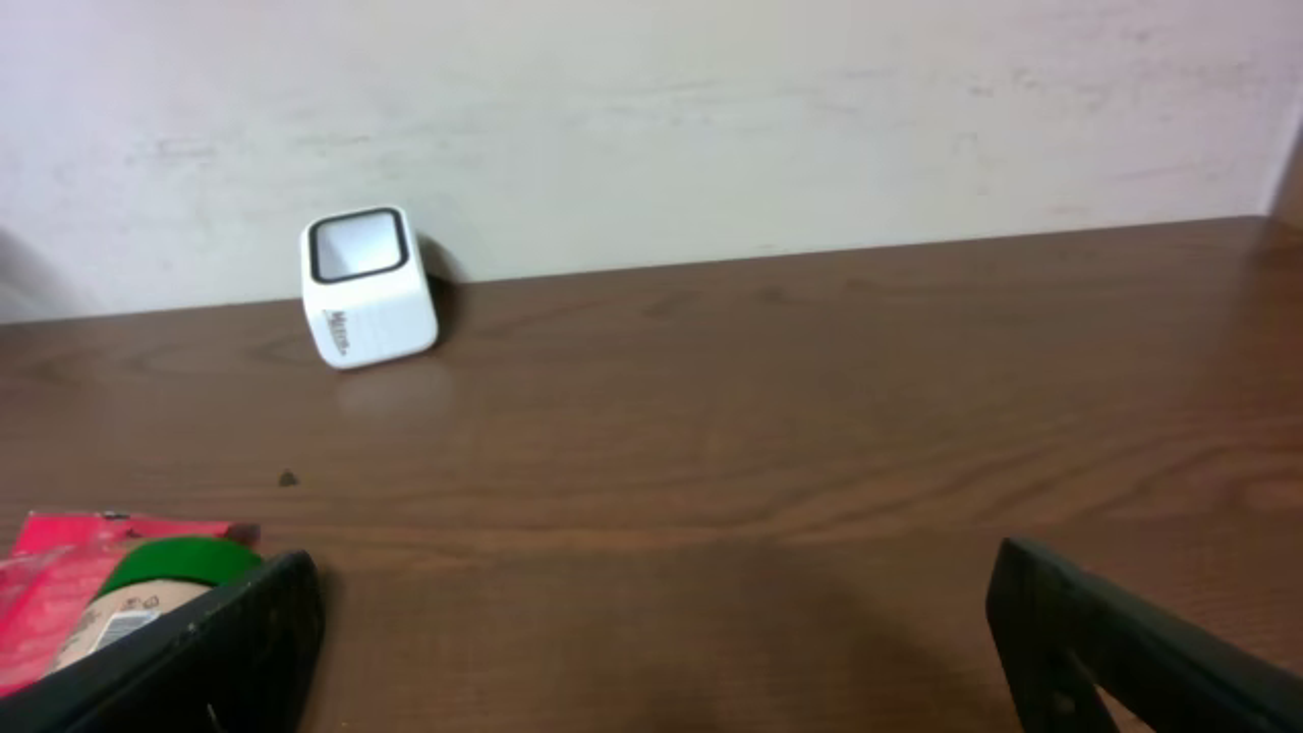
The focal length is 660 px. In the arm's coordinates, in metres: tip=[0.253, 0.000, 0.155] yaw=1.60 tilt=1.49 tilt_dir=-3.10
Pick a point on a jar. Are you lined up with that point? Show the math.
Jar: at (155, 591)
Spot straight below the gripper: below the picture
Error right in the picture ≈ -0.186 m
Error up in the picture ≈ 0.096 m
Picture right, in the arm's axes = (cos(yaw), sin(yaw)) = (cos(1.60), sin(1.60)) = (-0.029, 1.000)
Picture up, in the arm's axes = (-sin(yaw), cos(yaw)) = (-1.000, -0.029)
Move = error right × picture right + error up × picture up = -0.186 × (-0.029, 1.000) + 0.096 × (-1.000, -0.029) = (-0.091, -0.189) m
Target = tip + move = (0.253, 0.000) + (-0.091, -0.189) = (0.162, -0.189) m
Distance to move = √((-0.091)² + (-0.189)²) = 0.210 m
Lined up (within 0.02 m)? 0.210 ≥ 0.02, so no
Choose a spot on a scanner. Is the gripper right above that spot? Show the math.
Scanner: at (367, 286)
Spot straight below the gripper: below the picture
Error right in the picture ≈ -0.211 m
Error up in the picture ≈ 0.371 m
Picture right, in the arm's axes = (cos(yaw), sin(yaw)) = (cos(1.60), sin(1.60)) = (-0.029, 1.000)
Picture up, in the arm's axes = (-sin(yaw), cos(yaw)) = (-1.000, -0.029)
Move = error right × picture right + error up × picture up = -0.211 × (-0.029, 1.000) + 0.371 × (-1.000, -0.029) = (-0.365, -0.222) m
Target = tip + move = (0.253, 0.000) + (-0.365, -0.222) = (-0.112, -0.222) m
Distance to move = √((-0.365)² + (-0.222)²) = 0.427 m
Lined up (within 0.02 m)? 0.427 ≥ 0.02, so no
